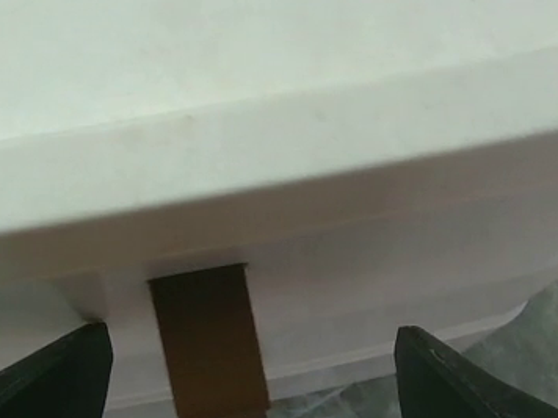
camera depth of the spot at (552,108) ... 102 millimetres
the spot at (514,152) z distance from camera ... 105 millimetres
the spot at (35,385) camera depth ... 103 millimetres
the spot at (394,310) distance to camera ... 197 millimetres
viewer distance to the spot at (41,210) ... 93 millimetres
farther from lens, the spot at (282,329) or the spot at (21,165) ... The spot at (282,329)
